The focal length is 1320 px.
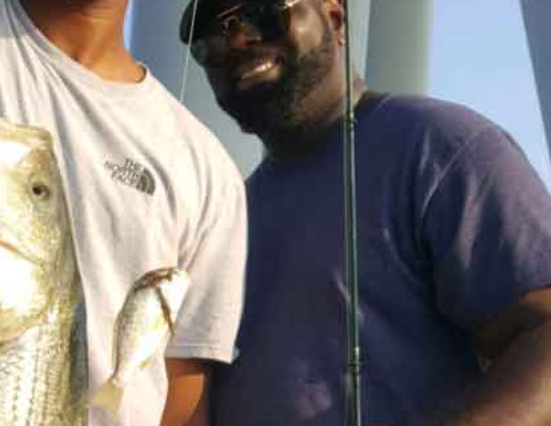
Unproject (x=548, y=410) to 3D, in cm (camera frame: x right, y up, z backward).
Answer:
(73, -53, -360)

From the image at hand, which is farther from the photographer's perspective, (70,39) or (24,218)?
(70,39)

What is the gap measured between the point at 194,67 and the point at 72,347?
9556 mm

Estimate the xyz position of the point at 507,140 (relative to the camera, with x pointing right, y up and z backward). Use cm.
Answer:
(71, 22, -407)

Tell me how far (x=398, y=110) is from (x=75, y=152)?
1583 mm

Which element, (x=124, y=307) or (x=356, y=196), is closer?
(x=124, y=307)

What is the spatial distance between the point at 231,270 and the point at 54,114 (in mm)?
665

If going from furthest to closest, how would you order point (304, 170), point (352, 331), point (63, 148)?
point (304, 170)
point (352, 331)
point (63, 148)

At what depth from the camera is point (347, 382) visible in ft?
12.3

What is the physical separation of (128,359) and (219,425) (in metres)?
1.49

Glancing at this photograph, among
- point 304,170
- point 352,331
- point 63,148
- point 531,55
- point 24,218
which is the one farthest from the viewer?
point 531,55

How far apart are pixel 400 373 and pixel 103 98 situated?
136 centimetres

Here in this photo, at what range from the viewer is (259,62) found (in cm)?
456

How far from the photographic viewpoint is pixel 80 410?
2.25 m

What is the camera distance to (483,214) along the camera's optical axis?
386cm

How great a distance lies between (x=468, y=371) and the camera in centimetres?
396

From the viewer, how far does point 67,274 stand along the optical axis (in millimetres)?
2223

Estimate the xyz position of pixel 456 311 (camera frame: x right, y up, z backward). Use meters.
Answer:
(0.52, -0.29, -3.86)

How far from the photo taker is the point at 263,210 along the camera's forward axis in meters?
4.29

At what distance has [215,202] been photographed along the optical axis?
3.29 meters

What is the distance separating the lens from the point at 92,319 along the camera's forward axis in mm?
2870

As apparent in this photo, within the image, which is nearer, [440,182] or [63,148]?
[63,148]

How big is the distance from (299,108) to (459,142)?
0.69m
